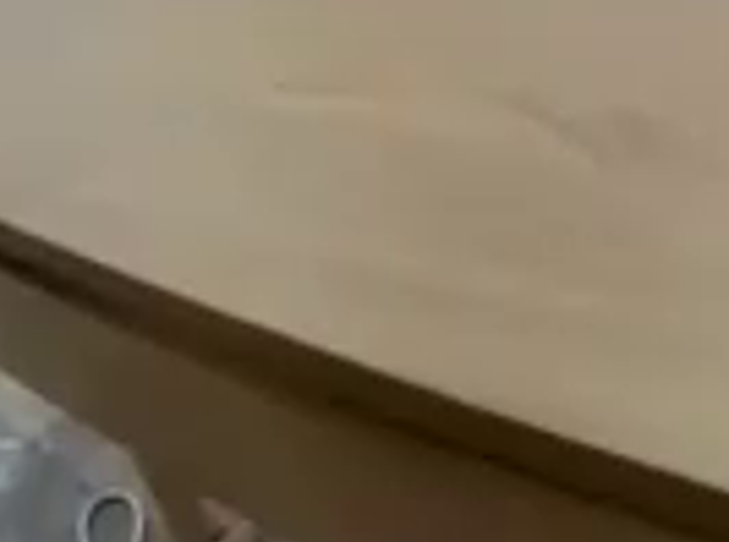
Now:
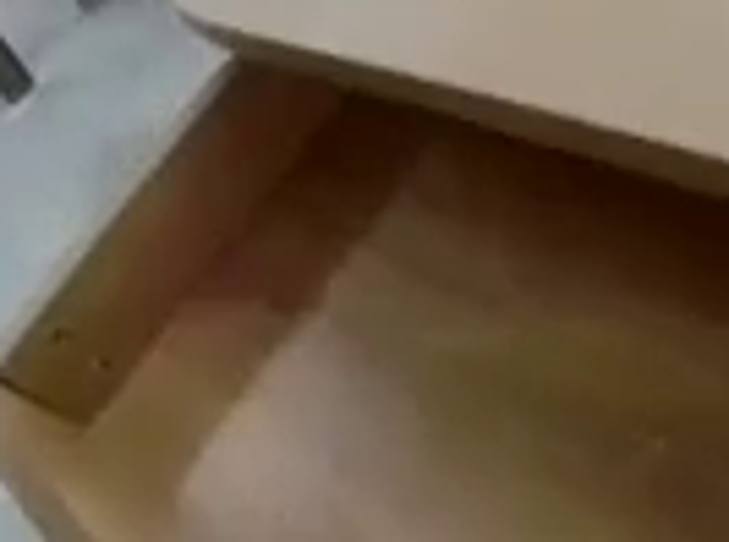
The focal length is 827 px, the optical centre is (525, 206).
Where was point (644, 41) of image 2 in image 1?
[269, 152]
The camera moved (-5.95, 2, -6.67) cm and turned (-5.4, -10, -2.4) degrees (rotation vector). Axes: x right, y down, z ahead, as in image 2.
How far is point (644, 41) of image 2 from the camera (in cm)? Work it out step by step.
Match in image 1: (269, 152)
Lens distortion: small
With the camera's turn undone = (269, 152) rotated by (5.4, 10, 2.4) degrees = (423, 69)
Disparity in x = 423 − 644 = -221 px
Pixels from centre = 423 − 525 = -102 px
Depth = (focal length × move right − pixels from centre × move ahead) ÷ disparity = (827 × (-5.95) − (-102) × (-6.67)) ÷ (-221) = (-4920.65 − 680.34) ÷ (-221) = -5600.99 ÷ (-221) = 25.3 cm
